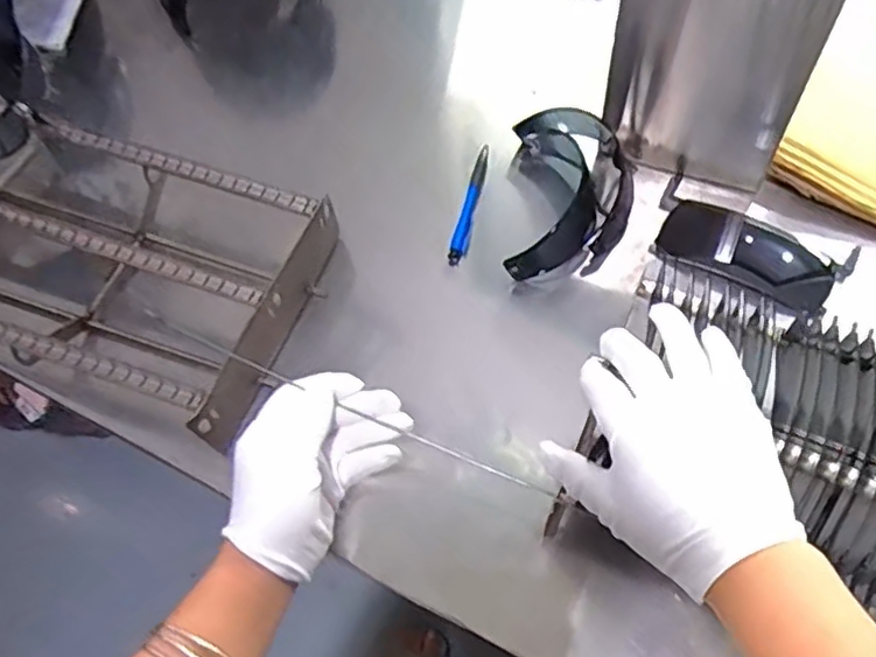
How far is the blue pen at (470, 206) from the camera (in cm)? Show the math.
Edge pixels: (483, 145), (453, 266)
Physical size across the line of sight ~ 11.1 cm
Size in pixels = sqrt((483 - 453)**2 + (266 - 145)**2) = 125 px
Focal length ~ 720 px
Distance from the camera = focal length * physical size / size in pixels = 720 * 11.1 / 125 = 63.9 cm
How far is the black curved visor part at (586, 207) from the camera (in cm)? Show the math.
Edge pixels: (568, 107), (568, 271)
Physical size across the line of sight ~ 14.1 cm
Size in pixels = 271 - 107 = 164 px
Distance from the camera = focal length * physical size / size in pixels = 720 * 14.1 / 164 = 61.9 cm
